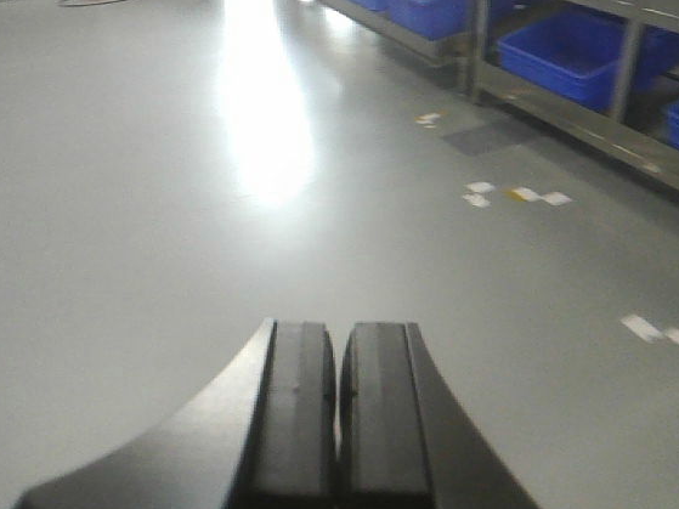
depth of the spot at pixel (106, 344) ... 1.4 metres
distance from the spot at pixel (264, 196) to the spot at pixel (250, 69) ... 1.1 metres
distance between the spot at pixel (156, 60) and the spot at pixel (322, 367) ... 3.0 metres
